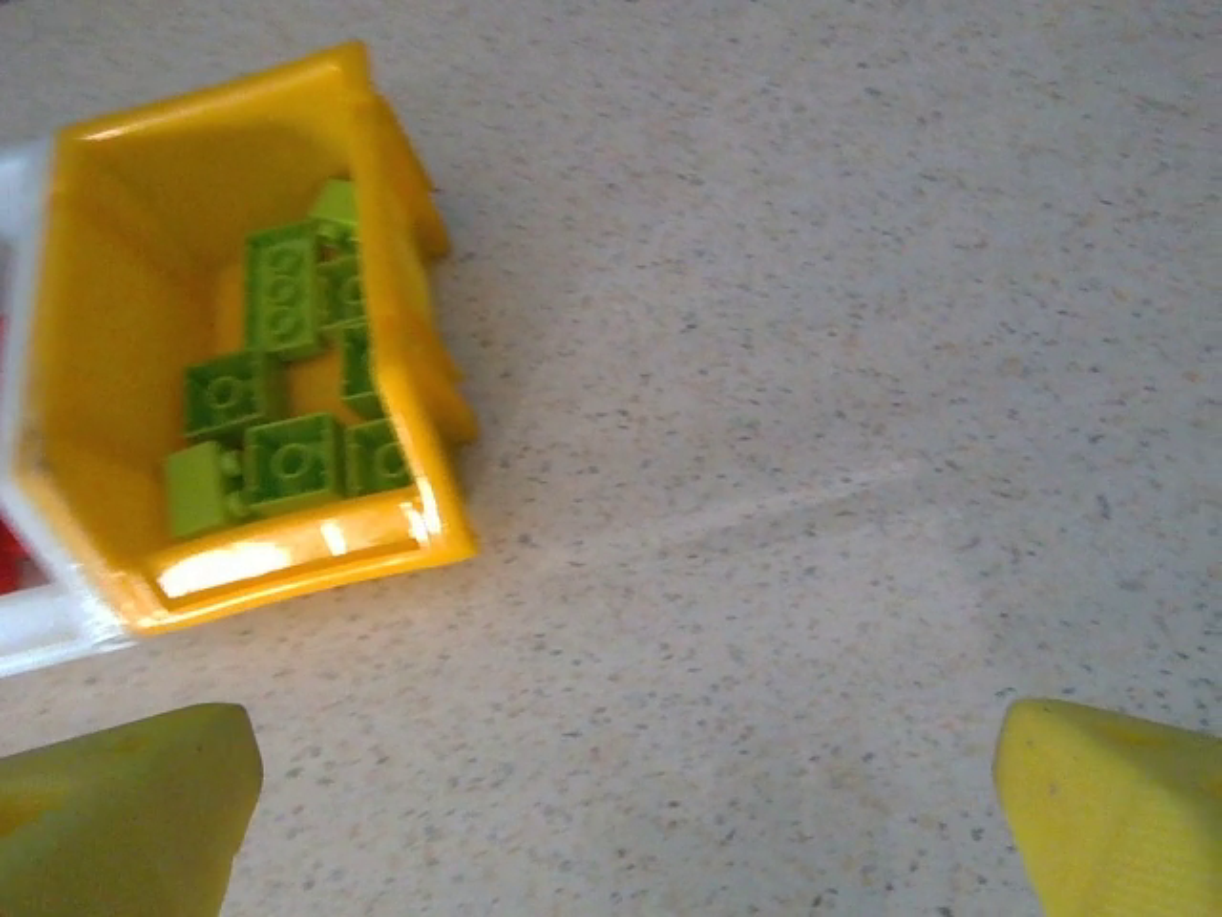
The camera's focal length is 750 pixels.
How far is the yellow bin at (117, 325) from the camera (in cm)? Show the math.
True size ~ 18.1 cm
Opposite edges: (137, 110), (262, 605)
Size in the image = sqrt((262 - 137)**2 + (605 - 110)**2) = 511 px
Distance = focal length * true size / size in the image = 750 * 18.1 / 511 = 26.6 cm
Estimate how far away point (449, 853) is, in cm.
23.4
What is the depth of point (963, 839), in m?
0.212
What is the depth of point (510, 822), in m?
0.234
